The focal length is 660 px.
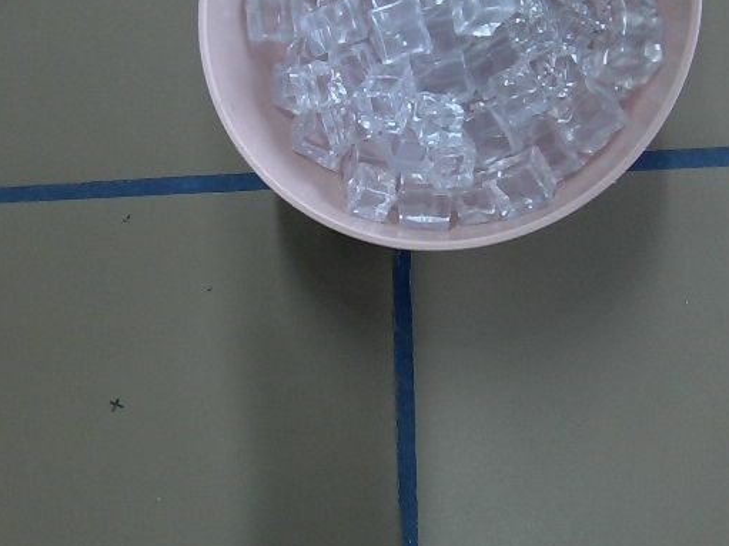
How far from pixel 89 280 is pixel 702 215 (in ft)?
1.121

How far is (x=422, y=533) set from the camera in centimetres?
35.4

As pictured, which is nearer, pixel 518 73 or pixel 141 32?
pixel 518 73

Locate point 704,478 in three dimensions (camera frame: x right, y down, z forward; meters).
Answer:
(0.172, 0.104, 0.331)

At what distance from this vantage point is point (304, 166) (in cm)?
31.1

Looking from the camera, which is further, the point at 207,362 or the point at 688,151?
the point at 207,362

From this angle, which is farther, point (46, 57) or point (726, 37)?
point (46, 57)

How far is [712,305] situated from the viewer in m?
0.333

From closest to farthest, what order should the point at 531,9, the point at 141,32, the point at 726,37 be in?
the point at 531,9 → the point at 726,37 → the point at 141,32

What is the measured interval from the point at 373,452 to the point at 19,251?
0.790 ft

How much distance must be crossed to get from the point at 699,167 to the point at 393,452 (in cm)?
22.0

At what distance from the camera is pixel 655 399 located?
0.336m

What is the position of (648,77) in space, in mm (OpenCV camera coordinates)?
(119, -82, 272)

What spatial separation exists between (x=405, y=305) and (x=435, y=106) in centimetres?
11.3

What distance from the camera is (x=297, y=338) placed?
1.211 feet

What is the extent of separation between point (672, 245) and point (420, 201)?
13.9 centimetres

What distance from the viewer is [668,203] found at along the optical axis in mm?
337

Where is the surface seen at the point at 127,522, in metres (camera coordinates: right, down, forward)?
(-0.134, 0.142, 0.383)

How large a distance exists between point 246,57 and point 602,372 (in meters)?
0.237

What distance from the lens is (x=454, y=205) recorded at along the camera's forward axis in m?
0.302

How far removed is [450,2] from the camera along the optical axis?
0.292m

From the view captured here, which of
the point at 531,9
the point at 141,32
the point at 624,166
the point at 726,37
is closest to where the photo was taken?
the point at 624,166

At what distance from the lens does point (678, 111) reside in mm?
338
